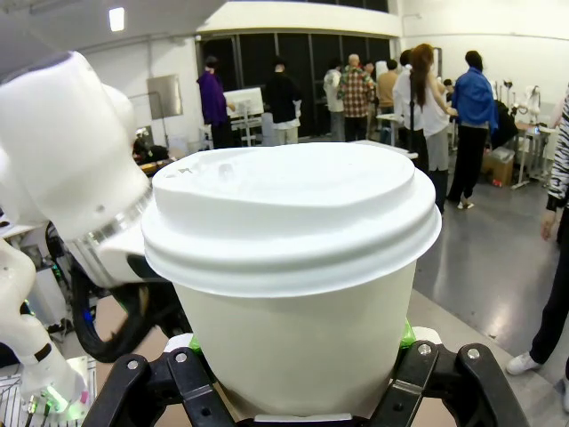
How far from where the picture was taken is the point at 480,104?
265.1 cm

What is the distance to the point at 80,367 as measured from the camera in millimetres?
762

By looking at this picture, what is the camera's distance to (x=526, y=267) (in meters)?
2.112

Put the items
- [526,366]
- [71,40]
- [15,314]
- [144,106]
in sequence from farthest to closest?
1. [144,106]
2. [71,40]
3. [526,366]
4. [15,314]

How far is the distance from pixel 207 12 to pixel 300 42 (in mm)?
2880

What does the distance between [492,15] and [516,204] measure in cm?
453.1

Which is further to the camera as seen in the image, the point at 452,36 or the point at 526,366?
the point at 452,36

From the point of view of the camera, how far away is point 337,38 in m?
6.760

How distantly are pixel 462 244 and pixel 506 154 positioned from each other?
85.51 inches

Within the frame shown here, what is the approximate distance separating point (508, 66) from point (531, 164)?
259.3 cm

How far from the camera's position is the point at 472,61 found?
104.75 inches

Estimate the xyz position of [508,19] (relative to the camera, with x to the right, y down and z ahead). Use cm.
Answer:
(446.5, -401.3, 440.9)

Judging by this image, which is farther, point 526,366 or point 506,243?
point 506,243

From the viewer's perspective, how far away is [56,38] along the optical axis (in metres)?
3.152

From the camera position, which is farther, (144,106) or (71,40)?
(144,106)

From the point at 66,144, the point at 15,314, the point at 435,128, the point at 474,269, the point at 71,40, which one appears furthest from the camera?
the point at 71,40

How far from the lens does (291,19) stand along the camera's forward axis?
233.80 inches

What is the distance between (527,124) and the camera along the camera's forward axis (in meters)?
3.402

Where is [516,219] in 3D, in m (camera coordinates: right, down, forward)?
(2.499, -0.007, 2.856)

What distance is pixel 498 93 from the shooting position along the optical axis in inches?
162.57

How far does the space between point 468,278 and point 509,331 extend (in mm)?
613

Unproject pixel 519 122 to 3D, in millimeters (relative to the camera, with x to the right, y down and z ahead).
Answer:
(3264, -1356, 3510)

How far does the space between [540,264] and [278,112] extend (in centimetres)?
359.2
